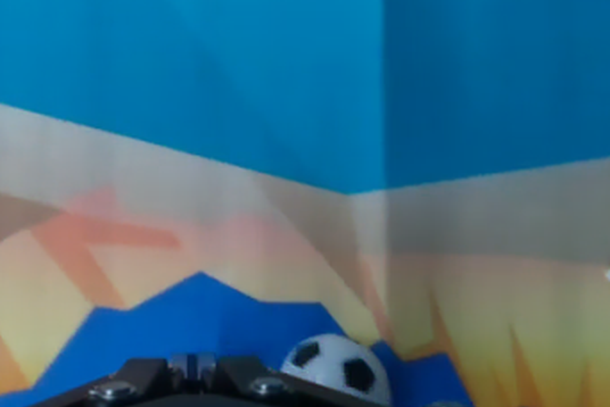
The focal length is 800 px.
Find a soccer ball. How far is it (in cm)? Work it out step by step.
Pixel: (330, 359)
Edges: (294, 348), (387, 379)
Size in the image = √((387 - 294)² + (379 - 348)²) = 98 px
True size ≈ 3.0 cm
Depth = focal length · true size / size in the image = 800 · 3.0 / 98 = 24.5 cm
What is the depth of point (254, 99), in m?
0.286
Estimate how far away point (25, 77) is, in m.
0.291
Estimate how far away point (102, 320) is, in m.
0.284
